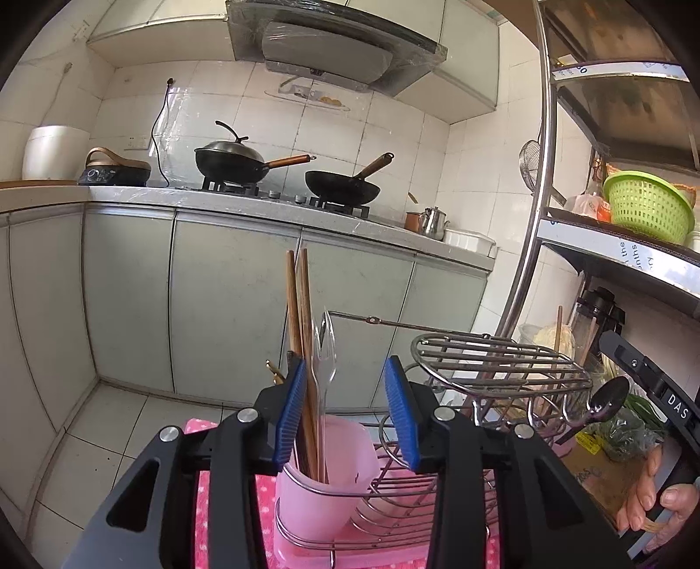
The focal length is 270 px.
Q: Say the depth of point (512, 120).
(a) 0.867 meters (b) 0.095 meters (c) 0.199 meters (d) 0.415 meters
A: (a)
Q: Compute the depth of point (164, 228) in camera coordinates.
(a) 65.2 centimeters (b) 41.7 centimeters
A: (a)
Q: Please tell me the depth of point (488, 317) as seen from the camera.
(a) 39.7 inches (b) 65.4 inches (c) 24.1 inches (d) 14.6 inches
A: (a)
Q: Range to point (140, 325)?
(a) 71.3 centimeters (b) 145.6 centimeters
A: (a)
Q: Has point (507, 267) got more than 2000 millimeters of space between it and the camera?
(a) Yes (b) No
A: (b)
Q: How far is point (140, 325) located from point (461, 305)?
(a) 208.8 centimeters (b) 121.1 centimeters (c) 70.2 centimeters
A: (b)
